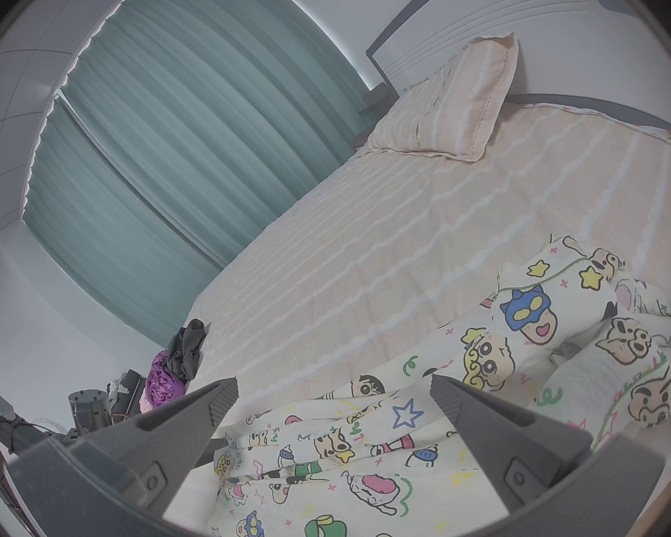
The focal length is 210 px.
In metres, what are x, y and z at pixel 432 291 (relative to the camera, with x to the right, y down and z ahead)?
(0.120, 0.028, 0.239)

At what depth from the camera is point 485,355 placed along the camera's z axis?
0.403 ft

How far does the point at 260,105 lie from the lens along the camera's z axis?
3.674 feet

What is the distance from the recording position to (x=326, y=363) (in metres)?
0.267

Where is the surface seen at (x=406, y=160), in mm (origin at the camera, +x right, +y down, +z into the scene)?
(215, -325, 564)

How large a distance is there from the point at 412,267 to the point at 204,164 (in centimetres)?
158.9

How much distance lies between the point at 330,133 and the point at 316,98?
273 mm

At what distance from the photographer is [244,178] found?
1.340 metres

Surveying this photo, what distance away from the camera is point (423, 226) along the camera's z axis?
12.97 inches

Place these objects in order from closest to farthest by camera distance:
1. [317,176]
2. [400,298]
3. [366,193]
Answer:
[400,298], [366,193], [317,176]

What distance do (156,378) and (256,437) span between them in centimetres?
63.5

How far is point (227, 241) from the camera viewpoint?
5.051ft

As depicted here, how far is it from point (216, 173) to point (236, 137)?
298 mm

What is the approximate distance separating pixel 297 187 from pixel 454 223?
1357 mm

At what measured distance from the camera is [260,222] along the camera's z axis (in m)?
1.520

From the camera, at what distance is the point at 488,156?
0.336 m

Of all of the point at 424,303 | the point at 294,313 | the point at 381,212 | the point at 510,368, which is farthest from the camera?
the point at 381,212

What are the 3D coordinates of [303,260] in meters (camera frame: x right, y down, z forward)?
(-0.083, -0.021, 0.541)

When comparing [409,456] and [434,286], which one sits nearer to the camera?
[409,456]

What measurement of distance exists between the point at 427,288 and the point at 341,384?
0.160m

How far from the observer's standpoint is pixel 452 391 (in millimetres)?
71

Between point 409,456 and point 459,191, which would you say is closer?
point 409,456

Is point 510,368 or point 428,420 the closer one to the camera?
point 510,368
